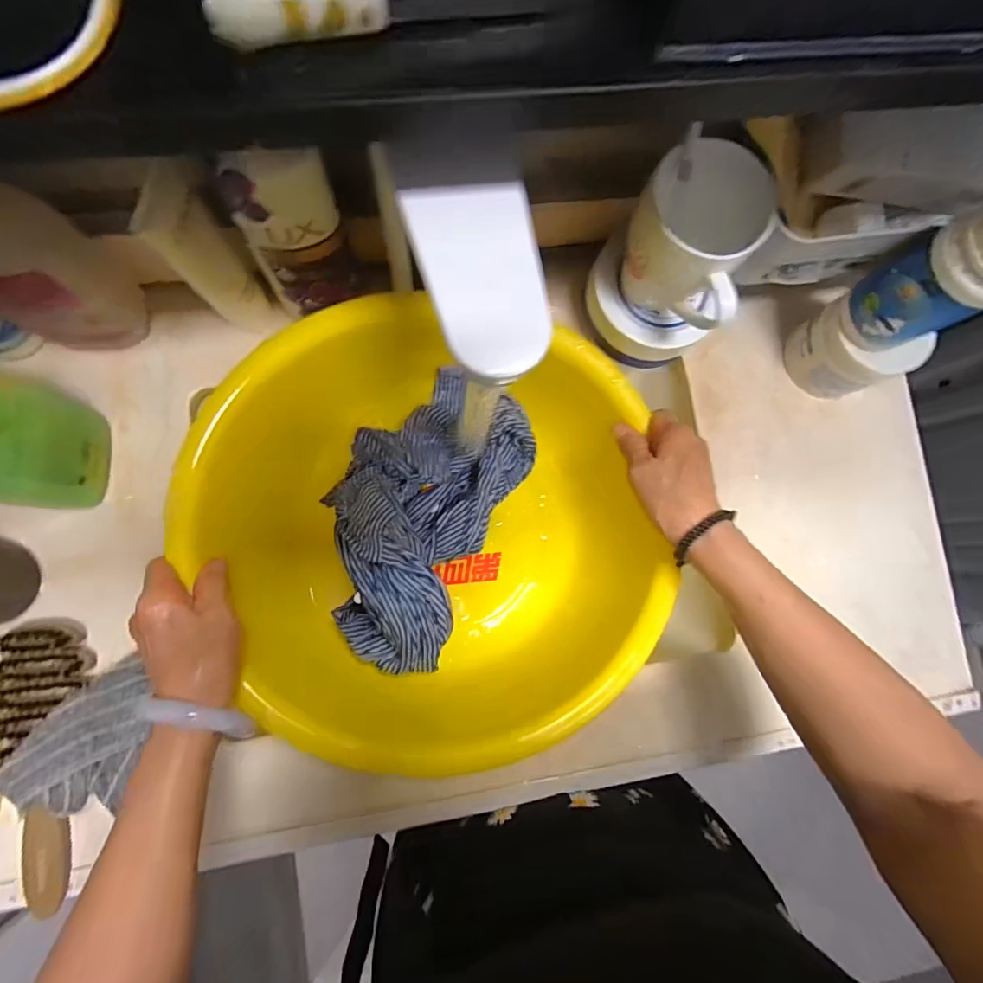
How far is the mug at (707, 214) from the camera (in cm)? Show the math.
Edge pixels: (740, 144), (660, 314)
Real span ≈ 14.0 cm
Span in the image = √((740 - 660)² + (314 - 144)²) = 188 px
Focal length ≈ 500 px
Distance from the camera = focal length × real span / span in the image = 500 × 14.0 / 188 = 37.2 cm
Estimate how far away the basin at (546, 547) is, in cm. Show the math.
Edge pixels: (164, 547), (670, 547)
Real span ≈ 43.3 cm
Span in the image = 670 - 164 = 506 px
Distance from the camera = focal length × real span / span in the image = 500 × 43.3 / 506 = 42.8 cm
